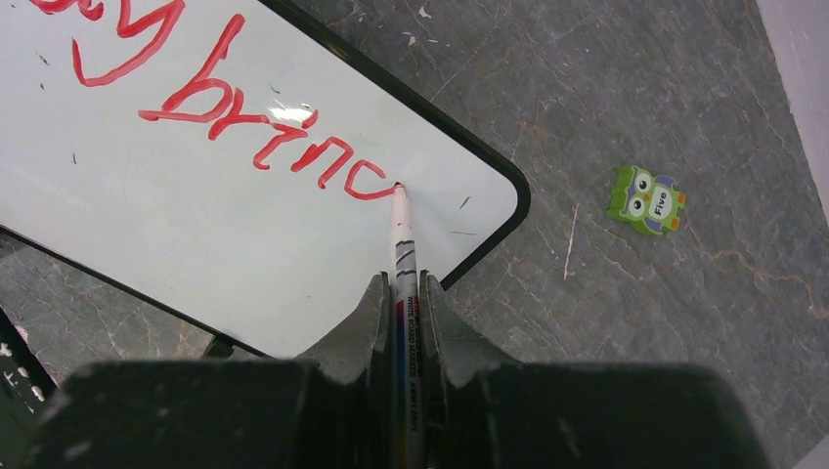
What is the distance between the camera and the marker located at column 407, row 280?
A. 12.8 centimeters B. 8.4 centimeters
A.
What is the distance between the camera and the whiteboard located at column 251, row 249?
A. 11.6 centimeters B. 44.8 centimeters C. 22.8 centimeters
C.
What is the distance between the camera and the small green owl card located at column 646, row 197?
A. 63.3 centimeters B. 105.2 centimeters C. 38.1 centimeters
C.
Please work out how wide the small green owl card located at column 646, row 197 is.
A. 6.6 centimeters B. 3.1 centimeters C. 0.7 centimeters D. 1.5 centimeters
A.
